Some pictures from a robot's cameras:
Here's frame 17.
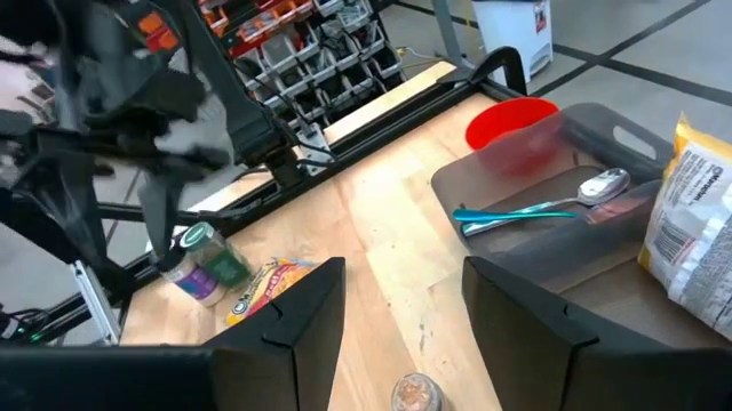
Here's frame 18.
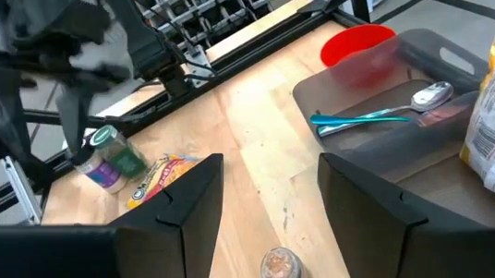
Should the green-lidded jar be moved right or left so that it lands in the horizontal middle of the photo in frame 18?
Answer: right
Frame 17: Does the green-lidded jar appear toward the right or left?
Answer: left
